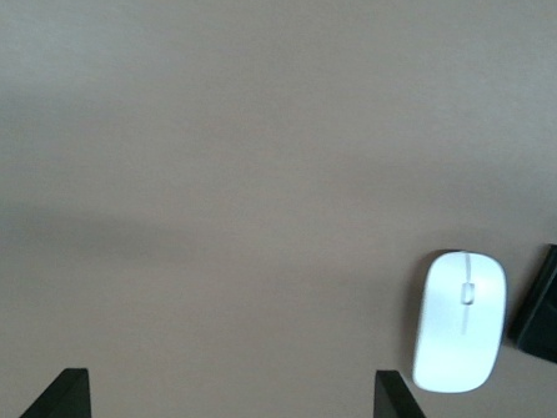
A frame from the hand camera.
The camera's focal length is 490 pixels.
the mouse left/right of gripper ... Right.
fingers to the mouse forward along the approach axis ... 17.5 cm.
